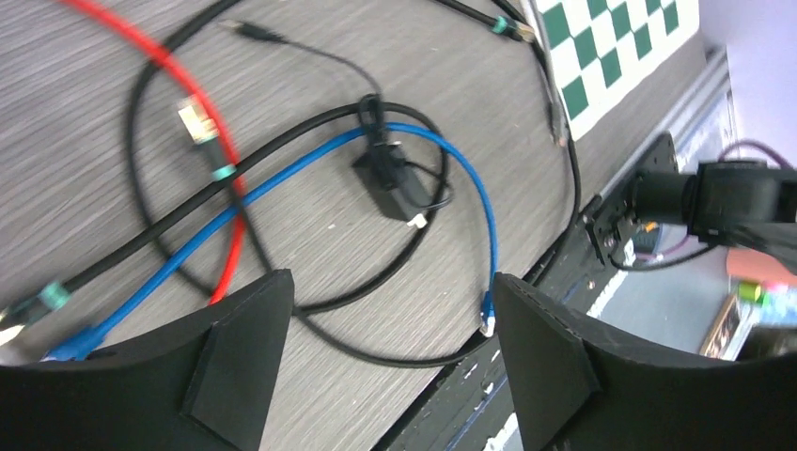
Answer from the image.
Along where the gripper points, the separation between its tips and the free plug near (196, 116) is 9.1 centimeters.
The side of the gripper that the free plug near (196, 116) is on is the left.
Measured from the fingertips, the small black adapter near (395, 183) is 12.3 centimeters away.
